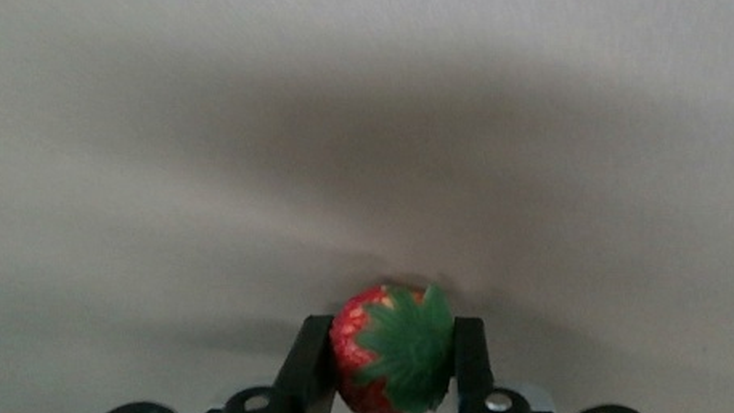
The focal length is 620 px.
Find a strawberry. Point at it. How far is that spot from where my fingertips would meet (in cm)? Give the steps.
Where the fingertips would meet: at (391, 355), depth ≈ 16.4 cm
Strawberry: at (391, 336), depth ≈ 14.0 cm
Ahead = object depth - fingertip depth = 14.0 - 16.4 = -2.4 cm
Right of the fingertips ≈ 0.1 cm
Down from the fingertips ≈ -1.3 cm
Distance = sqrt(ahead^2 + right^2 + down^2) = sqrt((-2.4)^2 + 0.1^2 + (-1.3)^2) = 2.7 cm
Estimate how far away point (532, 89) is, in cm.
14.8
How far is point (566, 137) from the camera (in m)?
0.15
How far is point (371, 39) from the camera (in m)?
0.14
